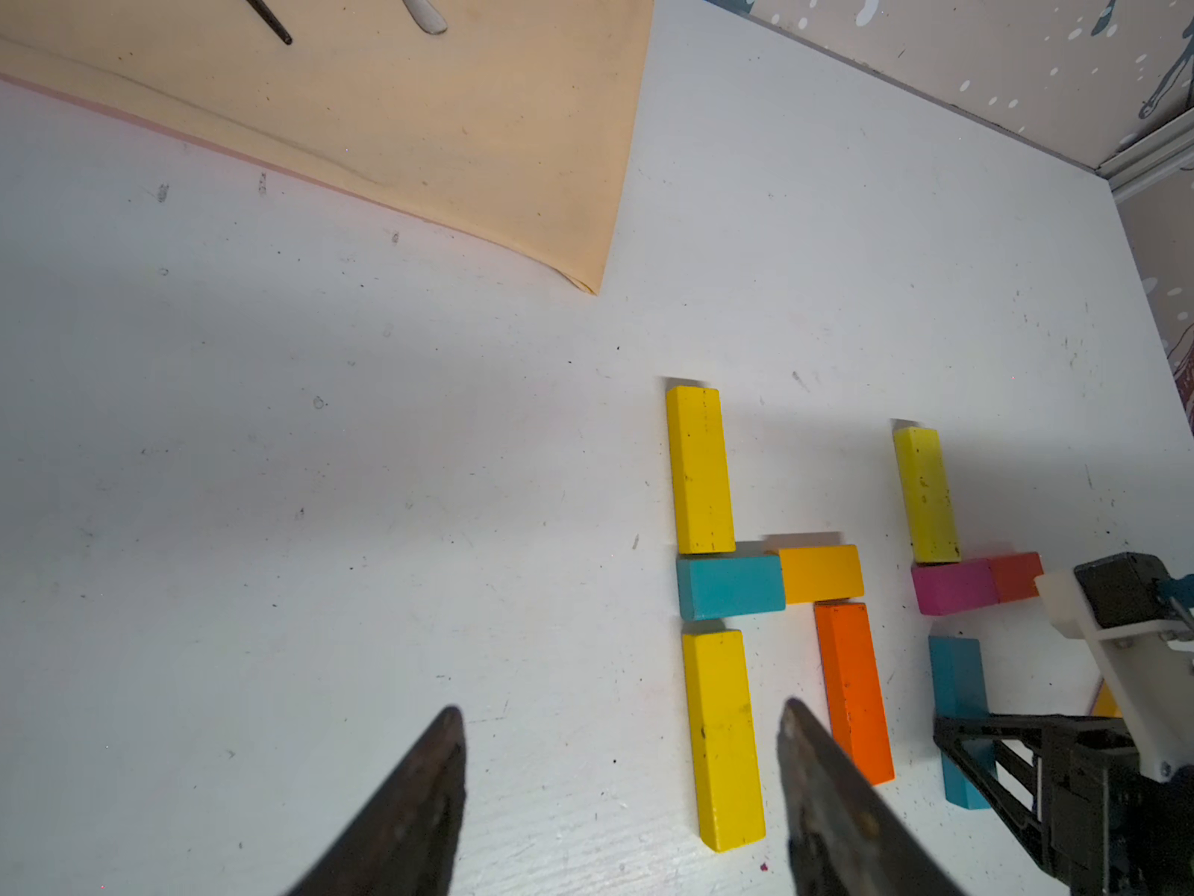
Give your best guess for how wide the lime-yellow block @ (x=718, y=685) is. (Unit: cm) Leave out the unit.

3.2

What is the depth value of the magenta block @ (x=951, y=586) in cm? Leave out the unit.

33.8

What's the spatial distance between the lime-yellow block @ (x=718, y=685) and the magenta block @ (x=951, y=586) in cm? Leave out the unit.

19.3

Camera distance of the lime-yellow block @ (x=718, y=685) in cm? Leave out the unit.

25.6

